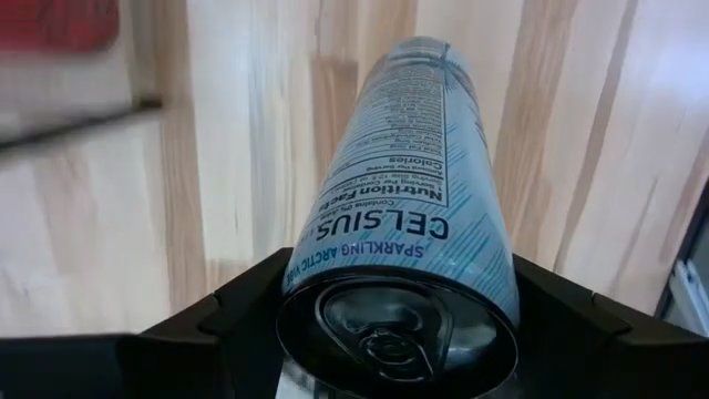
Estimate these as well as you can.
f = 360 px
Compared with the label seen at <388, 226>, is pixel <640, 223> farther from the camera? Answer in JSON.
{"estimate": true}
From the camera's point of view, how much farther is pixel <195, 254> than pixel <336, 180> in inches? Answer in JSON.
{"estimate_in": 7.8}
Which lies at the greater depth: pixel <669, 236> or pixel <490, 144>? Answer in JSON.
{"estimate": "pixel <669, 236>"}
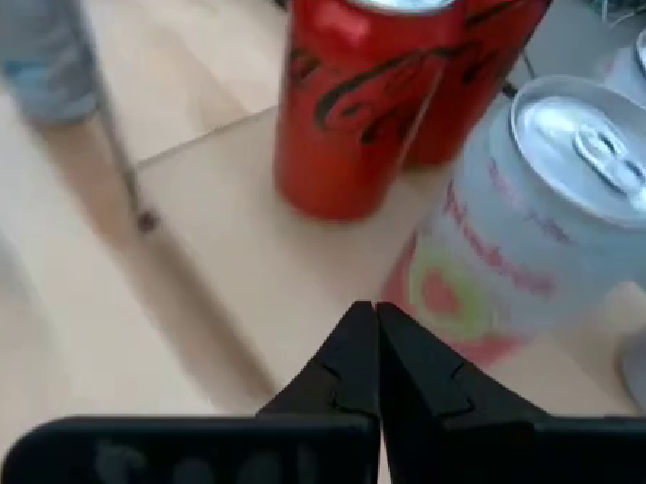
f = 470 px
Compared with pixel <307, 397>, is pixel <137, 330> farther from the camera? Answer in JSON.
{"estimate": true}
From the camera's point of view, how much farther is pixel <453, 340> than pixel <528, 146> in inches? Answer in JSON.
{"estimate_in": 2.1}
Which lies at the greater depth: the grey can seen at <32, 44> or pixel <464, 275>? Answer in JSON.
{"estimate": "grey can seen at <32, 44>"}
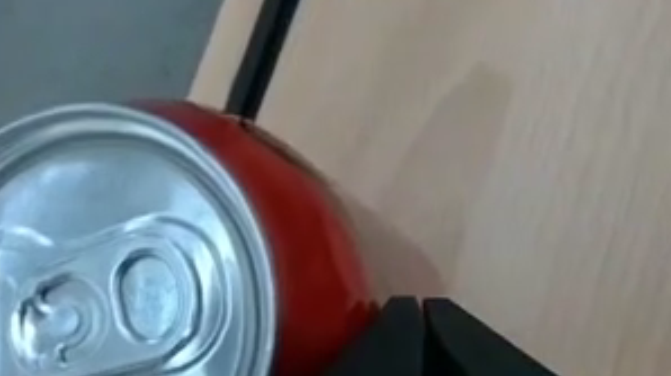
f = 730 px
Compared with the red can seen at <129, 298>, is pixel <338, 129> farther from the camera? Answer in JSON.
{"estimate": true}
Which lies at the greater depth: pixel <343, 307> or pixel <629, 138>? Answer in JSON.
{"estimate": "pixel <629, 138>"}
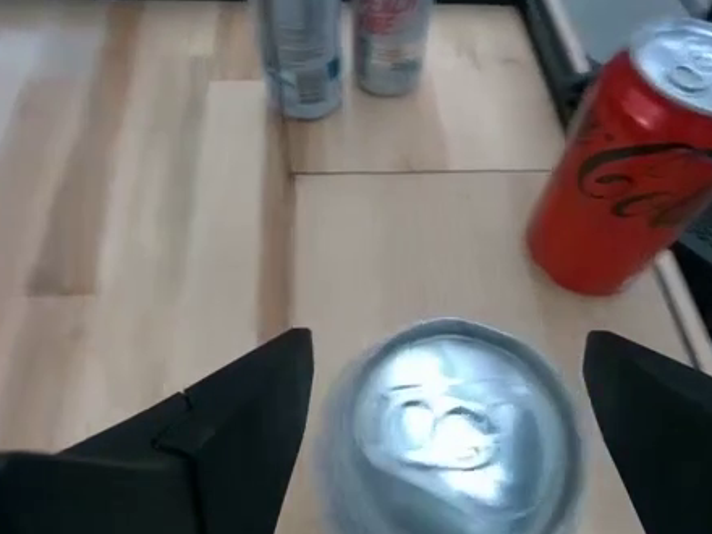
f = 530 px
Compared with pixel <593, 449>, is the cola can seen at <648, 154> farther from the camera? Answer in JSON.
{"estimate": false}
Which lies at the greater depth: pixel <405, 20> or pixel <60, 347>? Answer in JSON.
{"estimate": "pixel <405, 20>"}
